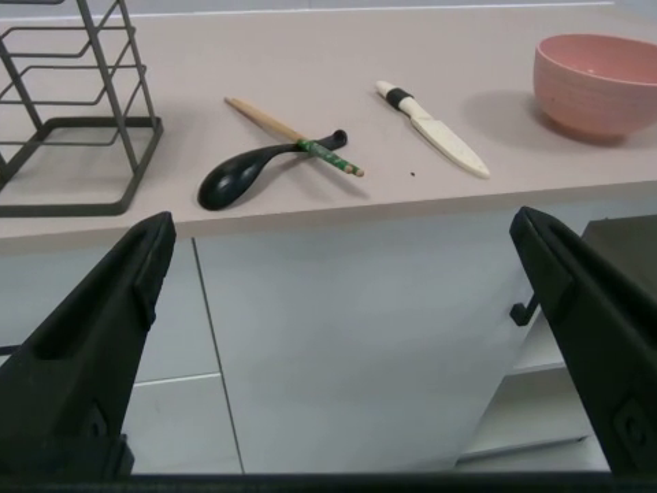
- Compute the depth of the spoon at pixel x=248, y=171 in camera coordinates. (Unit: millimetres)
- Estimated at 360 mm.
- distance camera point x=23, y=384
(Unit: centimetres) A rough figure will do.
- About 7 cm.
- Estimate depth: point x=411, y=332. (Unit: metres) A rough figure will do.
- The depth is 0.52 m.
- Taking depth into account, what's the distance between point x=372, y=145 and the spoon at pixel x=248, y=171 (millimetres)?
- Best guess: 144 mm.
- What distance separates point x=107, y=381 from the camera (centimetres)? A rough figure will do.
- It's 8 cm away.
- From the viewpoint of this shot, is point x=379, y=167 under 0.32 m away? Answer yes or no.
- No.
